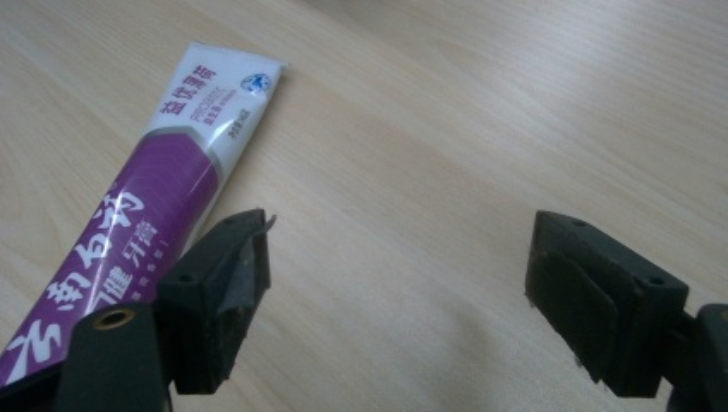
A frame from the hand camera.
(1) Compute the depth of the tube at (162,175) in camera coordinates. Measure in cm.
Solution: 12.3 centimeters
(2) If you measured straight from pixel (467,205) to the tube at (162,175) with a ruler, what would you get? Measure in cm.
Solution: 11.3 centimeters
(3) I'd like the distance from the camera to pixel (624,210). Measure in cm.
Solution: 15.4 centimeters
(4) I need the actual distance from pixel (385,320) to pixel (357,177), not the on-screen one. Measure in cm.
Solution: 5.9 centimeters
